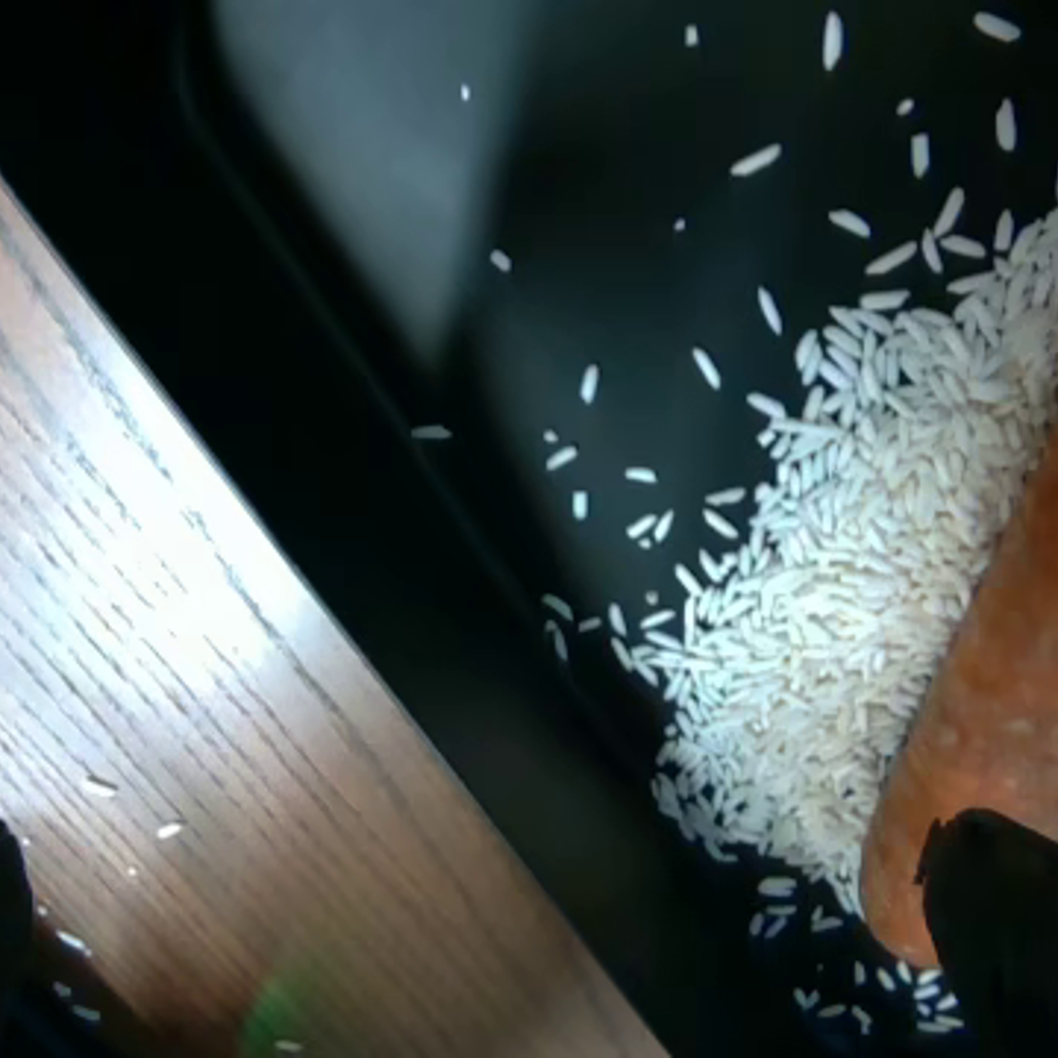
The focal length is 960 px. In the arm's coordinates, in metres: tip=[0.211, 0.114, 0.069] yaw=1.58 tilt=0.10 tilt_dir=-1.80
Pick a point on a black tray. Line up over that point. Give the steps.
Black tray: at (268, 186)
Going straight down, the gripper lands at: (508, 538)
Error right in the picture ≈ -0.038 m
Error up in the picture ≈ 0.057 m
Picture right, in the arm's axes = (cos(yaw), sin(yaw)) = (cos(1.58), sin(1.58)) = (-0.009, 1.000)
Picture up, in the arm's axes = (-sin(yaw), cos(yaw)) = (-1.000, -0.009)
Move = error right × picture right + error up × picture up = -0.038 × (-0.009, 1.000) + 0.057 × (-1.000, -0.009) = (-0.057, -0.039) m
New position = tip + move = (0.211, 0.114) + (-0.057, -0.039) = (0.154, 0.075) m
Distance to move = √((-0.057)² + (-0.039)²) = 0.069 m
Lined up before the move (within 0.02 m)? 0.069 ≥ 0.02, so no
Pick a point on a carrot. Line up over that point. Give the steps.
Carrot: at (1021, 703)
Going straight down, the gripper lands at: (508, 538)
Error right in the picture ≈ 0.079 m
Error up in the picture ≈ -0.012 m
Picture right, in the arm's axes = (cos(yaw), sin(yaw)) = (cos(1.58), sin(1.58)) = (-0.009, 1.000)
Picture up, in the arm's axes = (-sin(yaw), cos(yaw)) = (-1.000, -0.009)
Move = error right × picture right + error up × picture up = 0.079 × (-0.009, 1.000) + (-0.012) × (-1.000, -0.009) = (0.011, 0.079) m
New position = tip + move = (0.211, 0.114) + (0.011, 0.079) = (0.222, 0.193) m
Distance to move = √(0.011² + 0.079²) = 0.080 m
Lined up before the move (within 0.02 m)? 0.080 ≥ 0.02, so no
